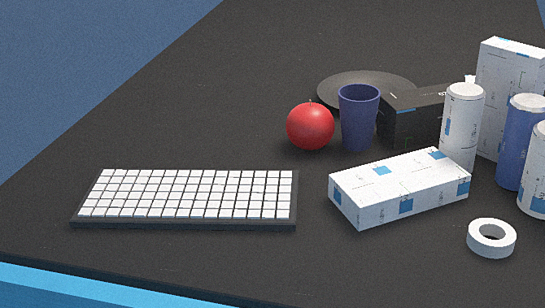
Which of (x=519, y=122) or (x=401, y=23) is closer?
(x=519, y=122)

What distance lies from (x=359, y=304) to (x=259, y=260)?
0.137m

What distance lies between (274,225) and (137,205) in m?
0.194

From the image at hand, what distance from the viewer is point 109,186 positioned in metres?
0.838

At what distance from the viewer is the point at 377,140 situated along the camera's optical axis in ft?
3.133

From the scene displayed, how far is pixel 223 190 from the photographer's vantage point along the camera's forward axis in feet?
2.698

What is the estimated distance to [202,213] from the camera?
77.6 cm

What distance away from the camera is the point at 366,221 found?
753 mm

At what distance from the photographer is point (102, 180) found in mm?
852

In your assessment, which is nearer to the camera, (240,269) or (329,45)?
(240,269)

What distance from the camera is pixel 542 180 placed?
2.400 feet

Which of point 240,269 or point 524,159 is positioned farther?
point 524,159

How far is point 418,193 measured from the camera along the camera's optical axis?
76.8cm

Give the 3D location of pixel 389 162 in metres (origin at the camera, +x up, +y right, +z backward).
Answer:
(-0.012, 0.166, -0.826)

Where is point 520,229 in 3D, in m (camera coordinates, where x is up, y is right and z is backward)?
(-0.098, 0.321, -0.749)

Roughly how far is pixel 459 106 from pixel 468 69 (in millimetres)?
437

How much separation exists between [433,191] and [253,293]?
284 millimetres

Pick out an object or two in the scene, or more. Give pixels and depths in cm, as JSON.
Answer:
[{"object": "can", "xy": [462, 123], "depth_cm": 80.2}, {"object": "box", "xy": [412, 116], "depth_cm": 90.4}, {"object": "keyboard", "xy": [190, 200], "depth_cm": 80.5}]
